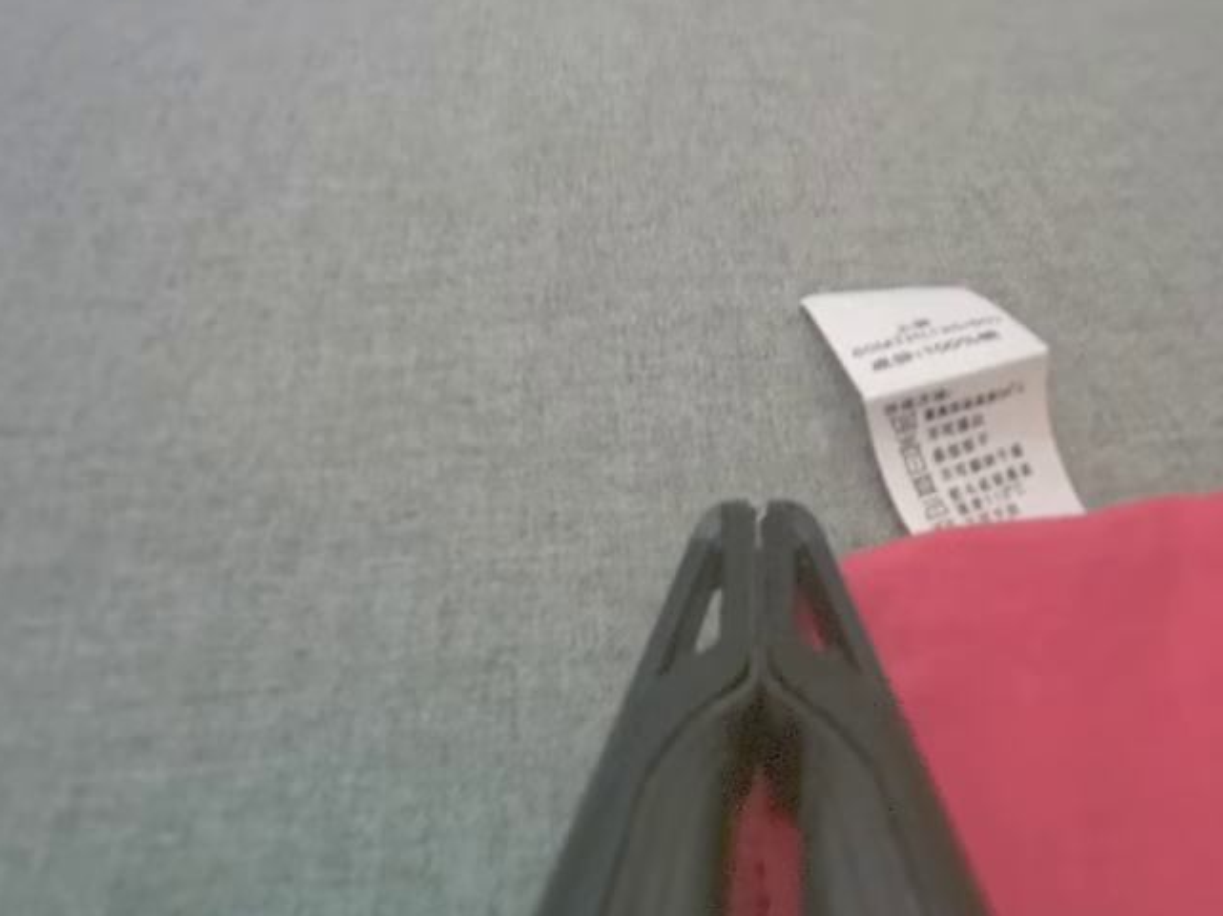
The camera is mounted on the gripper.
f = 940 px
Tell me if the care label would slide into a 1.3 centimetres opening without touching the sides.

no

